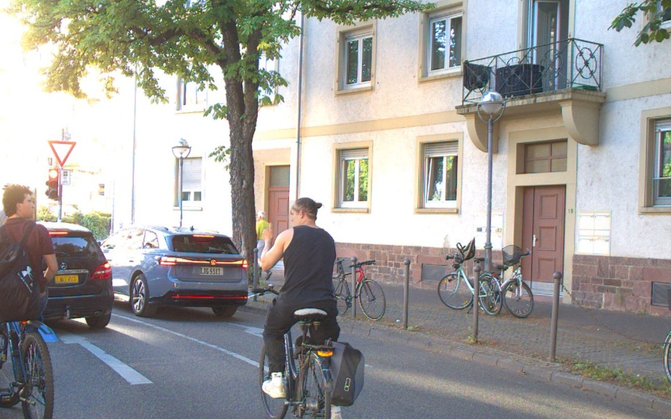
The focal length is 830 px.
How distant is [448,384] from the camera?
867 centimetres

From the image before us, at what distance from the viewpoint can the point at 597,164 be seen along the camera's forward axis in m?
16.5

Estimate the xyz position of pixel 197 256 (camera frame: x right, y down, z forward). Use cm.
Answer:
(-230, 75, 1375)

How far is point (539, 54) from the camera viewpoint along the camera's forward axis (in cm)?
1871

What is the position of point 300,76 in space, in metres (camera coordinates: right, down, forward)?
(-0.98, -3.58, 23.65)

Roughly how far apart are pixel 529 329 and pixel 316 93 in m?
12.1

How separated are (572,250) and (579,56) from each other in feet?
12.1

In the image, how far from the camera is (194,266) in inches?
539

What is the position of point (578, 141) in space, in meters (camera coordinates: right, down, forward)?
(4.80, -1.28, 16.90)

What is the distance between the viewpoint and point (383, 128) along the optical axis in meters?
21.5

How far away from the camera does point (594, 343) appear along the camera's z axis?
11401mm

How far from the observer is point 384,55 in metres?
21.6

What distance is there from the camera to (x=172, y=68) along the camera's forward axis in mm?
22069

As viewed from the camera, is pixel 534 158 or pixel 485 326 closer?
pixel 485 326

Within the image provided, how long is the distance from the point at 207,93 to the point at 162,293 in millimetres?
13590

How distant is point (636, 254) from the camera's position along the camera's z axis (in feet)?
51.4

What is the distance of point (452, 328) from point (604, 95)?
6054 millimetres

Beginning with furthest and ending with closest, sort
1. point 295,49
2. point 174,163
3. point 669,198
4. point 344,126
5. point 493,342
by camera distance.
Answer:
point 174,163
point 295,49
point 344,126
point 669,198
point 493,342

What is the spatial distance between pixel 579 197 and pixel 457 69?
4732mm

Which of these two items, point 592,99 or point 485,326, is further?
point 592,99

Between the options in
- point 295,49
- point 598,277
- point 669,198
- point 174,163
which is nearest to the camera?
point 669,198

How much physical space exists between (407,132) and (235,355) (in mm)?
11705

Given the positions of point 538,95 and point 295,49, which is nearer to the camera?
point 538,95
